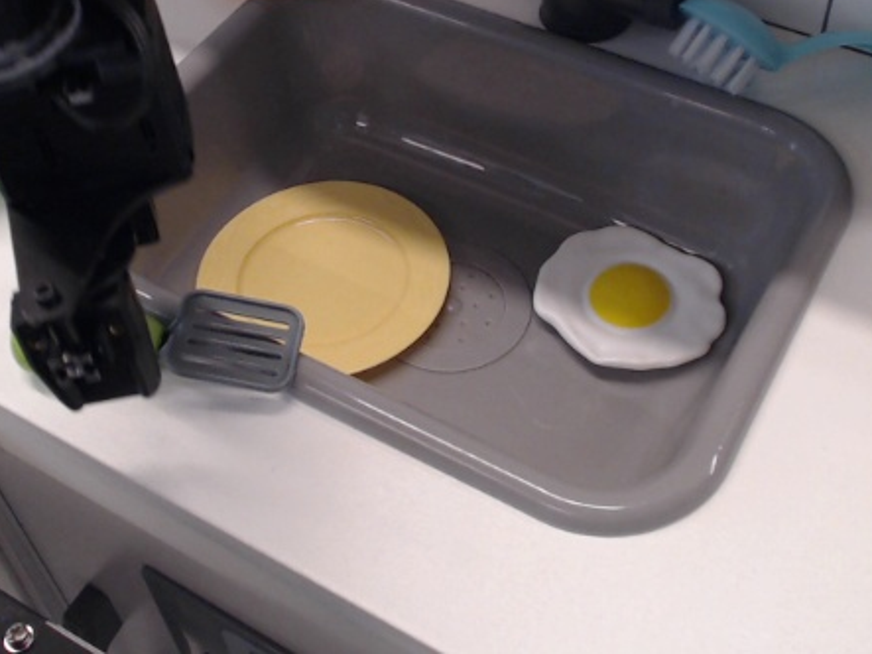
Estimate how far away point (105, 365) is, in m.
0.323
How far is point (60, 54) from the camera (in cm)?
26.9
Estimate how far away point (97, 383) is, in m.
0.327
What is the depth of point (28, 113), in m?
0.278
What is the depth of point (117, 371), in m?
0.325
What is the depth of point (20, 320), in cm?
29.2
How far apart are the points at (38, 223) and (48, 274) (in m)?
0.017
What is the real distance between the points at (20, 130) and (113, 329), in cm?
5.5
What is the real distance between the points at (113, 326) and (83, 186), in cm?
3.6
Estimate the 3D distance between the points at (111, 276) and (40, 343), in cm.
2.4
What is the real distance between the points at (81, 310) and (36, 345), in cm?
1.7
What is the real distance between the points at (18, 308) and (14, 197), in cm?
2.7
